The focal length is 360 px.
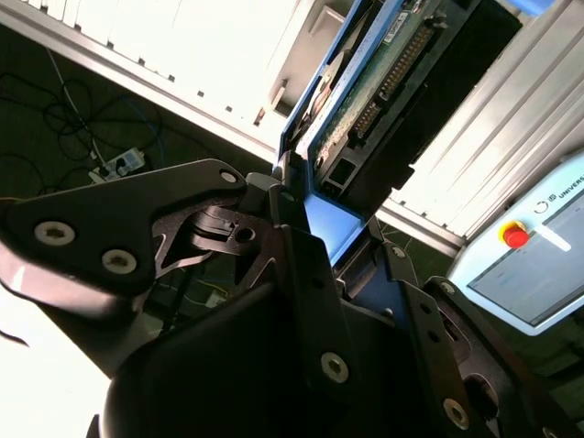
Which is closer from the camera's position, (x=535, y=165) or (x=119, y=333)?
(x=119, y=333)

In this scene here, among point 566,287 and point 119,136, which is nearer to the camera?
point 566,287

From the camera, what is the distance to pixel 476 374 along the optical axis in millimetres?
104

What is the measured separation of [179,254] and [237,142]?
405 mm

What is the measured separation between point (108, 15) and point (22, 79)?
1133 millimetres

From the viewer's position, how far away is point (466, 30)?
0.10 meters

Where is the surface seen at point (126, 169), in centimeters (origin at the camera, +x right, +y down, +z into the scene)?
(-64.8, -19.2, 140.9)

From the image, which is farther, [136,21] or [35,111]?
[35,111]

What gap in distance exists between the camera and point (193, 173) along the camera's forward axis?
0.337 ft

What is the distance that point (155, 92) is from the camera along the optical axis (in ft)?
1.51

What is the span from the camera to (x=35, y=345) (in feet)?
0.23

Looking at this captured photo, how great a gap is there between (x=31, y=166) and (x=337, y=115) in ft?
5.38

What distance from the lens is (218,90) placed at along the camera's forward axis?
458mm

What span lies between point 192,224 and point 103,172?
150.5cm

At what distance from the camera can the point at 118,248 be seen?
0.234 feet

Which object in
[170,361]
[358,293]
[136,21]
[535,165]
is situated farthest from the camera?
[535,165]

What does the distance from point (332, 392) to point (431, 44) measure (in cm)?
9.9

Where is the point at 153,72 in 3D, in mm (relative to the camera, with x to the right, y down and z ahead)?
(-173, -182, 448)

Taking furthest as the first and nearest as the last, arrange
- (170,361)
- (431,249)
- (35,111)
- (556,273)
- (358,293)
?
(431,249), (35,111), (556,273), (358,293), (170,361)

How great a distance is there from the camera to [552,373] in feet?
6.44

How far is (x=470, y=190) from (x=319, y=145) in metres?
0.44

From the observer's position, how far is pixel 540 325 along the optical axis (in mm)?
601

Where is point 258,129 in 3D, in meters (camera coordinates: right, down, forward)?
(-0.045, -0.119, 0.483)
